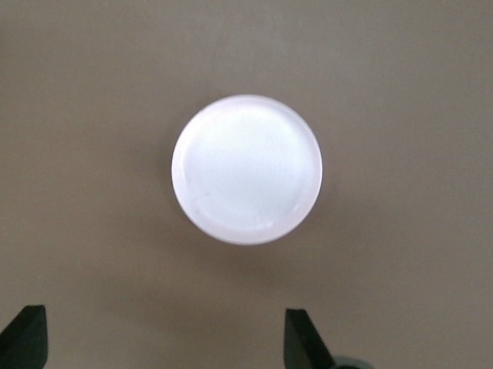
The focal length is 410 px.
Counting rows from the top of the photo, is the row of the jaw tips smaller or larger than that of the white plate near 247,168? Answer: larger
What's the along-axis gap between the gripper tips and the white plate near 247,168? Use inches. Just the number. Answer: 14.0
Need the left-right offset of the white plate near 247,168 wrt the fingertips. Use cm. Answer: 7.8 to the right
